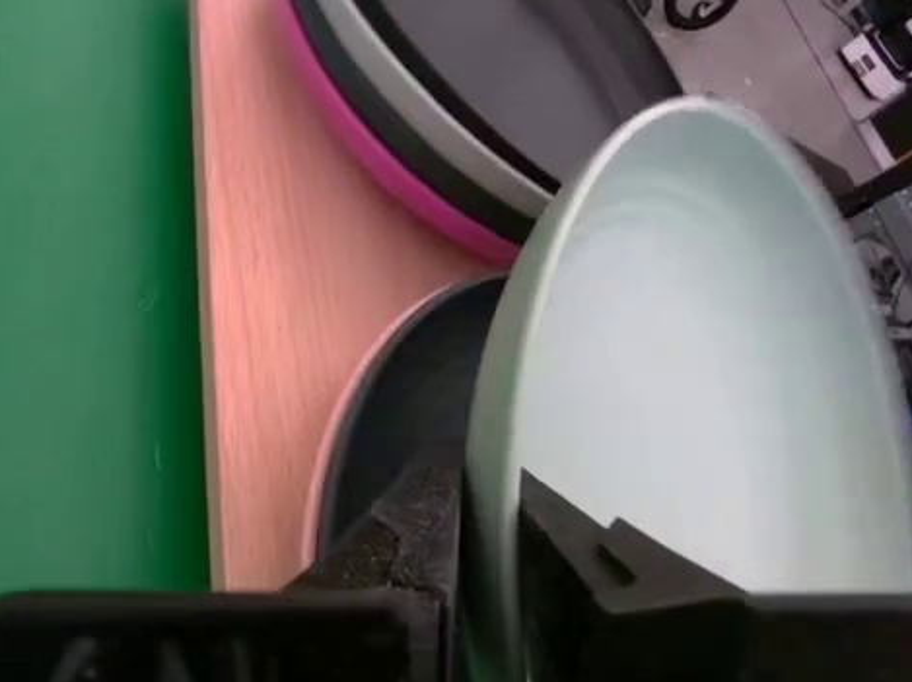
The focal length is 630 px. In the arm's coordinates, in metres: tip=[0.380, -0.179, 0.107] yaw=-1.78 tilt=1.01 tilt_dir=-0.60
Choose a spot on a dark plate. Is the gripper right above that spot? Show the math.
Dark plate: pixel (401, 405)
Going straight down, the gripper lands at: (315, 541)
Error right in the picture ≈ 0.018 m
Error up in the picture ≈ 0.037 m
Picture right, in the arm's axes = (cos(yaw), sin(yaw)) = (cos(-1.78), sin(-1.78)) = (-0.208, -0.978)
Picture up, in the arm's axes = (-sin(yaw), cos(yaw)) = (0.978, -0.208)
Move = error right × picture right + error up × picture up = 0.018 × (-0.208, -0.978) + 0.037 × (0.978, -0.208) = (0.032, -0.025) m
New position = tip + move = (0.380, -0.179) + (0.032, -0.025) = (0.412, -0.204) m
Length of the move = √(0.032² + (-0.025)²) = 0.041 m
Lined up (within 0.02 m)? 0.041 ≥ 0.02, so no
